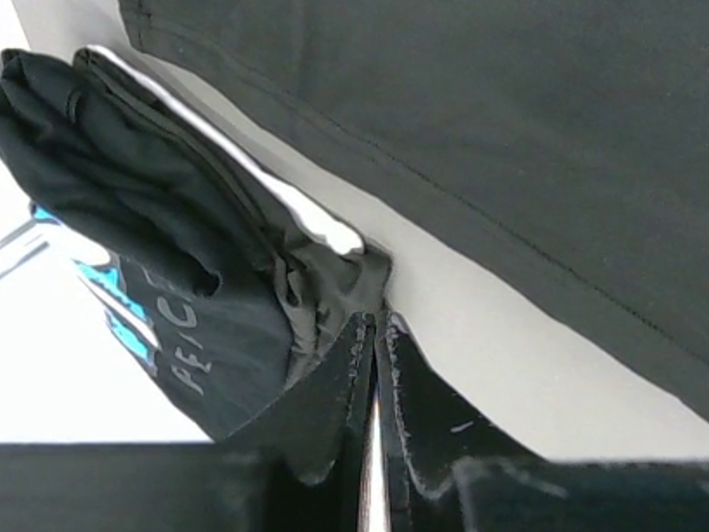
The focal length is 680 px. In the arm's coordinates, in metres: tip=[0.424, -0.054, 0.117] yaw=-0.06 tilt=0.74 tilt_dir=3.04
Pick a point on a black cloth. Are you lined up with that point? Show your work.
Black cloth: pixel (614, 54)
Going straight down, the gripper lands at: (596, 127)
Offset right in the image ≈ 0.000 m
Offset up in the image ≈ 0.024 m
Image right, in the arm's axes = (cos(yaw), sin(yaw)) = (cos(-0.06), sin(-0.06)) = (0.998, -0.060)
Image up, in the arm's axes = (-sin(yaw), cos(yaw)) = (0.060, 0.998)
Move = offset right * image right + offset up * image up = 0.000 * (0.998, -0.060) + 0.024 * (0.060, 0.998) = (0.001, 0.024) m
New position = tip + move = (0.424, -0.054) + (0.001, 0.024) = (0.425, -0.030) m
Length of the move = sqrt(0.001^2 + 0.024^2) = 0.024 m
Lined up (within 0.02 m)? 0.024 >= 0.02, so no
